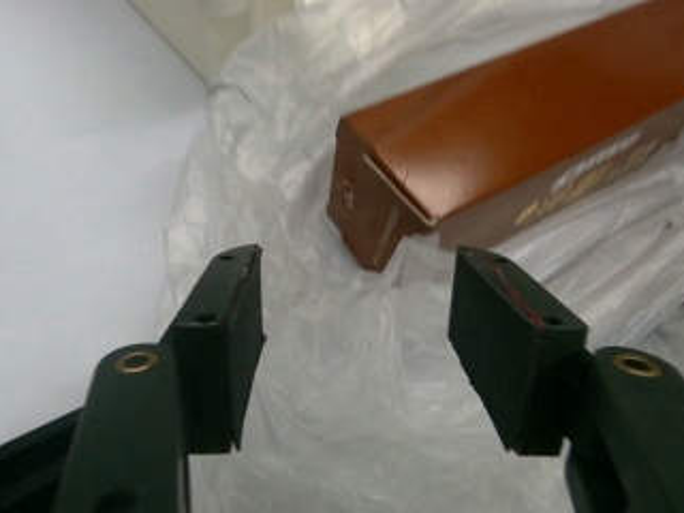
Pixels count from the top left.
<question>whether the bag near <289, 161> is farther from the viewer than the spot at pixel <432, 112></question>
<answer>Yes</answer>
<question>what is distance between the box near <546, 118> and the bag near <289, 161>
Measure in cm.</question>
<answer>10.3cm</answer>
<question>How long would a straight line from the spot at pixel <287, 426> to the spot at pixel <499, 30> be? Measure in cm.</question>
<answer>24.1cm</answer>
